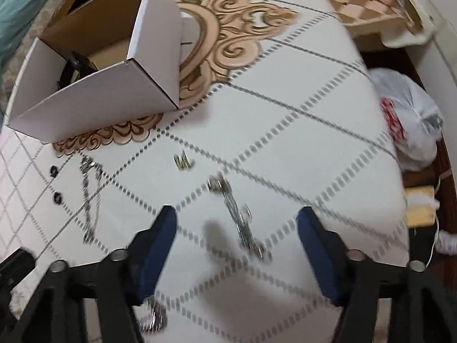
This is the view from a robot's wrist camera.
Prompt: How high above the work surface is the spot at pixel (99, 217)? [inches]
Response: 0.0 in

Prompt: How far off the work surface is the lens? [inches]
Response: 6.0 in

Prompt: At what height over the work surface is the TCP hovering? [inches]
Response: 0.8 in

